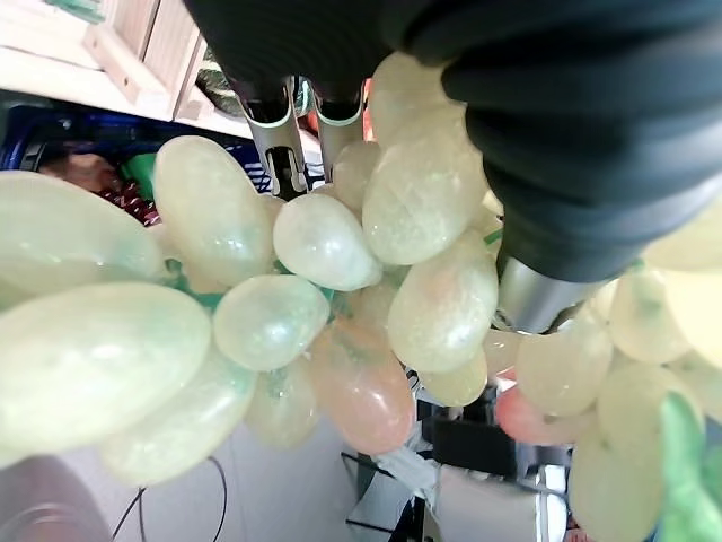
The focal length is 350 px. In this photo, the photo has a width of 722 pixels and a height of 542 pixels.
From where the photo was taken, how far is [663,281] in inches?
3.57

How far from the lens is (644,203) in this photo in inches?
2.00

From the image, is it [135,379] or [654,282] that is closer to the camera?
[135,379]

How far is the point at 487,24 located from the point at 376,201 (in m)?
0.04

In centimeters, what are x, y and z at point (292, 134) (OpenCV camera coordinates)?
(-2.7, -5.7, 12.7)

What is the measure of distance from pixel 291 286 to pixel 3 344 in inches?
2.03

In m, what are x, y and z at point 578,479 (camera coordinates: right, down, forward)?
(0.057, 0.051, 0.097)

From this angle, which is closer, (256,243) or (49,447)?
(49,447)

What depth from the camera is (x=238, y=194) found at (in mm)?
89

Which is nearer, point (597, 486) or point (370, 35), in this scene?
point (370, 35)

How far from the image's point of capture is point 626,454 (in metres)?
0.09

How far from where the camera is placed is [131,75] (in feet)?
1.20

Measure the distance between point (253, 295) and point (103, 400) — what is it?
0.03 m

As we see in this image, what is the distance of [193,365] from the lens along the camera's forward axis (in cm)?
7.8

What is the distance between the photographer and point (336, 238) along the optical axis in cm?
8.4

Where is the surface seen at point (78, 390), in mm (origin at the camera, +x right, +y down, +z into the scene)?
(-51, 17, 62)

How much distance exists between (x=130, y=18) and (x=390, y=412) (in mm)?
496

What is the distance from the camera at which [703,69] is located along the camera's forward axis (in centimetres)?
3.9

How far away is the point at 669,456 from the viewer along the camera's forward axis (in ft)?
0.26

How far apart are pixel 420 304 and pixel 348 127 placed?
0.242ft

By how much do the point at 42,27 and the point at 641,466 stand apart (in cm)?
54.0
